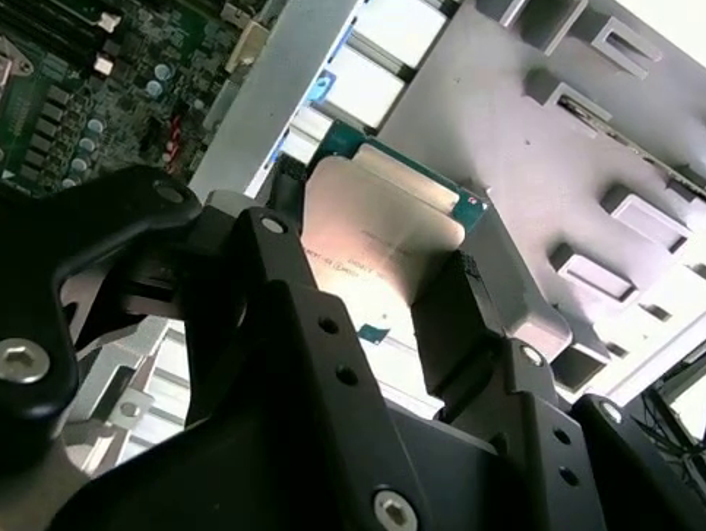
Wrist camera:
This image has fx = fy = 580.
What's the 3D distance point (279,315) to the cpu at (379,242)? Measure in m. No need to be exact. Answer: 0.07 m.
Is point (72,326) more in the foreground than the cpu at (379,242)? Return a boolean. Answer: True
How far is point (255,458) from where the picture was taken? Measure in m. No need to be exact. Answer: 0.07 m.
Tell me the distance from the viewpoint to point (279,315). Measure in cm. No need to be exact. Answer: 9 cm.
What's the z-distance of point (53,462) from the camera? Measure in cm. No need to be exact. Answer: 7 cm.
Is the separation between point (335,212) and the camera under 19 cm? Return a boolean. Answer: True
